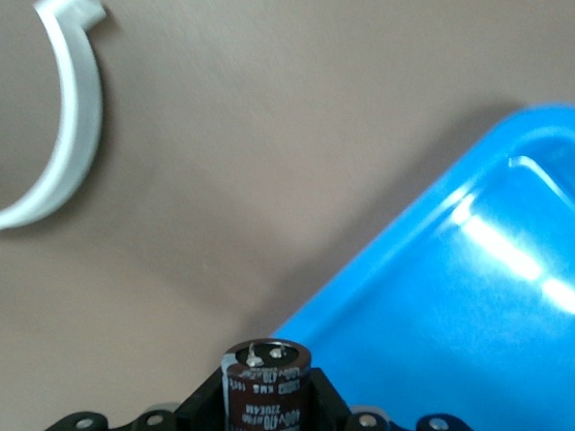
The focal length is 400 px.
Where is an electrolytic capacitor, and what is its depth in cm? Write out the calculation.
Pixel: (268, 420)
Edge pixels: (225, 415), (308, 415)
Size in pixels = 308 - 225 = 83 px
Actual size ≈ 2.7 cm
Depth = focal length × actual size / size in pixels = 400 × 2.7 / 83 = 13.0 cm
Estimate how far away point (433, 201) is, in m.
0.199
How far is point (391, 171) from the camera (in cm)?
22.9
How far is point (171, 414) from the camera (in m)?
0.114
